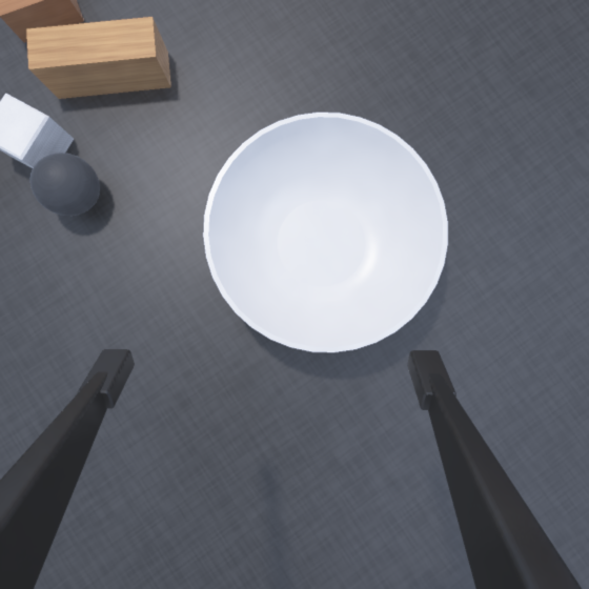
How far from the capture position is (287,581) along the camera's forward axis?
287 millimetres

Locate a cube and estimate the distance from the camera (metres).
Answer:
[28,133], 0.280 metres

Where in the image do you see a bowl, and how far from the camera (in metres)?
(325, 231), 0.306 metres

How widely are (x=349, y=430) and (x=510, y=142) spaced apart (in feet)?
0.818

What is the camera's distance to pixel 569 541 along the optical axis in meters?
0.291

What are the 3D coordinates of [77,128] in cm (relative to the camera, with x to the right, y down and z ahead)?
(-16.6, -12.7, 31.7)

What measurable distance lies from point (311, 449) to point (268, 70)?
0.943 ft

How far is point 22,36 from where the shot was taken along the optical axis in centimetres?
31.7

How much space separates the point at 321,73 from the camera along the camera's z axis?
0.322 meters

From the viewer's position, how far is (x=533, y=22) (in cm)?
32.6

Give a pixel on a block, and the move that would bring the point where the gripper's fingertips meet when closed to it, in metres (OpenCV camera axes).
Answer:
[99,57], offset (-0.126, -0.184, 0.145)

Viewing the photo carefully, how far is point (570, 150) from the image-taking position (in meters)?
0.317

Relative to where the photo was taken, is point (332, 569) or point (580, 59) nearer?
point (332, 569)

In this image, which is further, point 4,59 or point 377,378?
point 4,59

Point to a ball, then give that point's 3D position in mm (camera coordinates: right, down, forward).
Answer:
(64, 184), at (-151, -72, 272)

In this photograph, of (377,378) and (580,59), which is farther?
(580,59)

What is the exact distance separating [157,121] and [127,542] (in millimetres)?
307

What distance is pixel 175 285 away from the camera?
30.6 cm

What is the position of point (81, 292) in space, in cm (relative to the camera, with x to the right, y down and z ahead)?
(-15.7, -0.1, 30.5)

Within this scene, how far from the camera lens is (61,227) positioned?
1.016 feet

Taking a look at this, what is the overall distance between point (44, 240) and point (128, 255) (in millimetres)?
64
